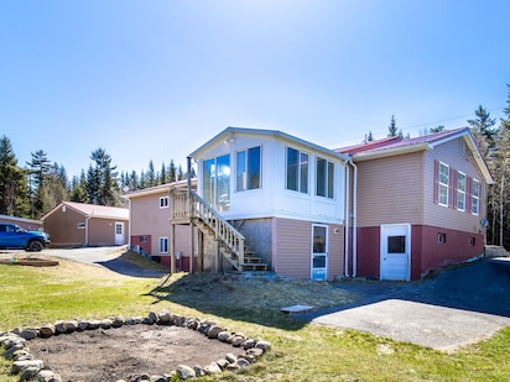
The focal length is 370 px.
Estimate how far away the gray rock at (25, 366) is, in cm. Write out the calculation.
Endpoints: (11, 365), (43, 367)
True span ≈ 35.7 cm
Span in pixels = √((43 − 11)² + (367 − 365)²) = 32 px
Distance = focal length × true span / span in pixels = 370 × 35.7 / 32 = 412.8 cm
